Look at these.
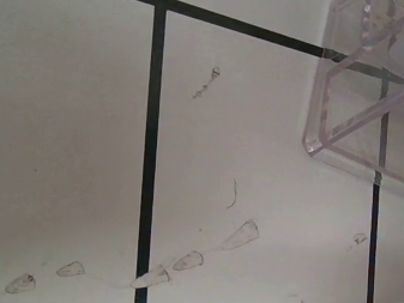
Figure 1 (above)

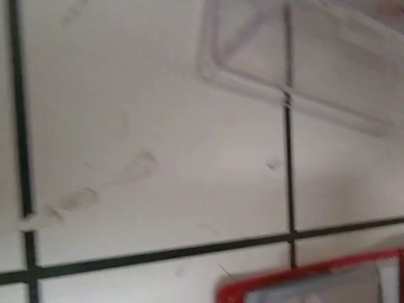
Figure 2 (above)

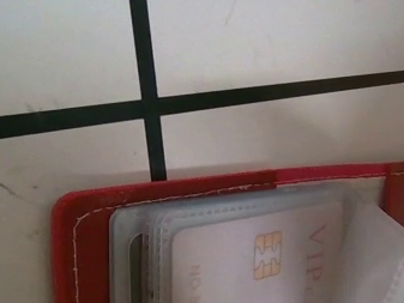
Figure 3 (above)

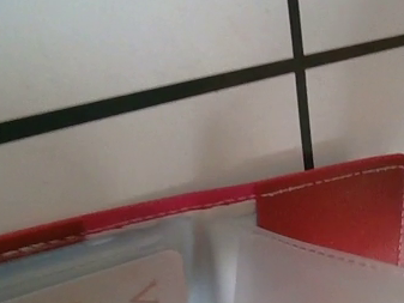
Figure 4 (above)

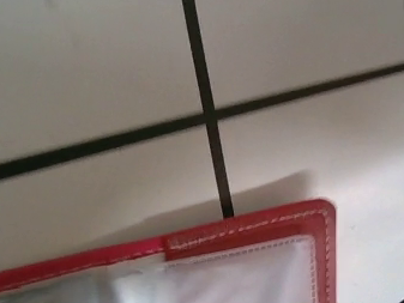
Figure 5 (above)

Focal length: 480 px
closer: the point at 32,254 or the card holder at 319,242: point at 32,254
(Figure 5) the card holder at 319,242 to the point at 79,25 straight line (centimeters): 9.4
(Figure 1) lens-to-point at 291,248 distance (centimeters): 16.8
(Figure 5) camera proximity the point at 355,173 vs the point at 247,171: point at 247,171
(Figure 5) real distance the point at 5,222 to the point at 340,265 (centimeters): 11.6
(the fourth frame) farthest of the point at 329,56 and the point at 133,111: point at 329,56
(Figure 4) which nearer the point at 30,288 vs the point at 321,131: point at 30,288
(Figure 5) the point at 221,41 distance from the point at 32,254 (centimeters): 7.4
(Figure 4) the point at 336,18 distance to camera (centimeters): 13.5
